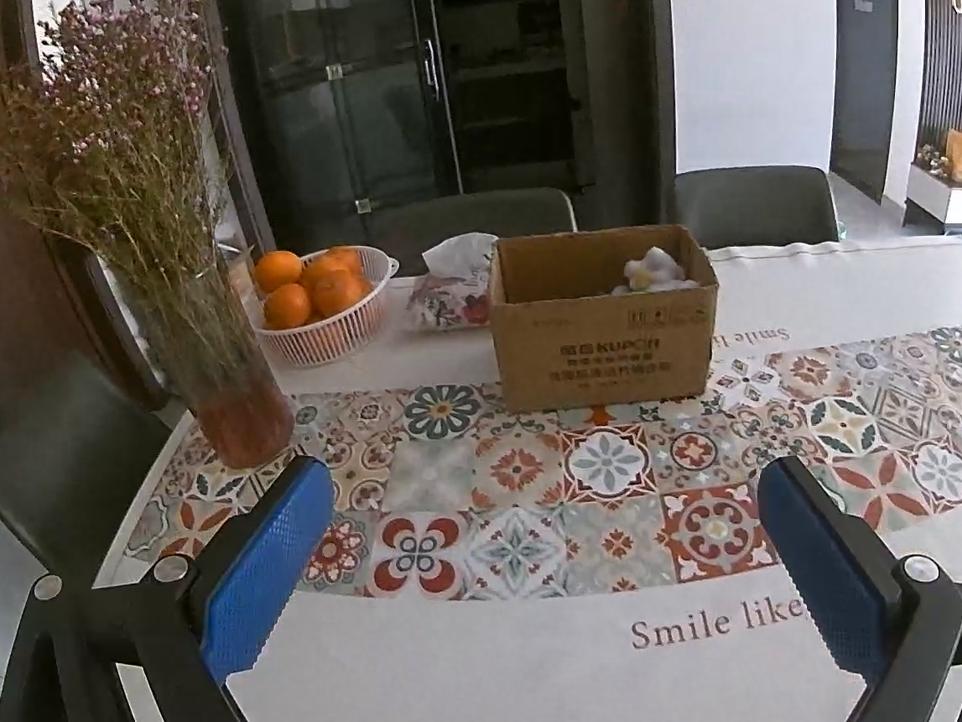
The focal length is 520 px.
how wide would u say the cardboard box @ (572, 343) is
Give it in centimeters.
Answer: 22.6
Depth estimate for the cardboard box @ (572, 343), please. Give it in centimeters.
Answer: 52.3
